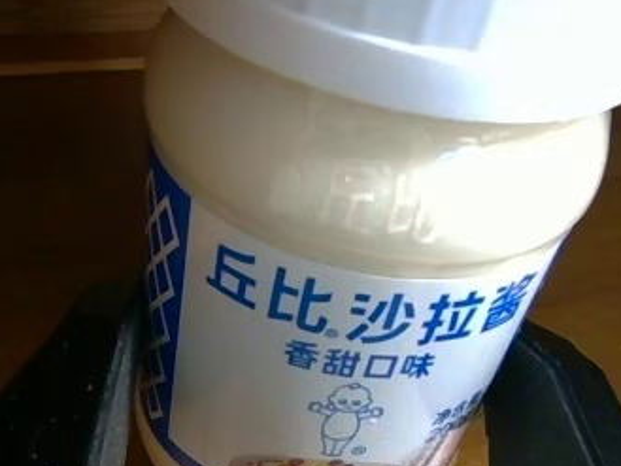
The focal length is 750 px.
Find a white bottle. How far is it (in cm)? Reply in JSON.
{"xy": [418, 8], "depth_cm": 5.8}
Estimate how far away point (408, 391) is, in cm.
8.6
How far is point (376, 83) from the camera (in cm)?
6.2
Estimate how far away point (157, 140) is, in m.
0.08
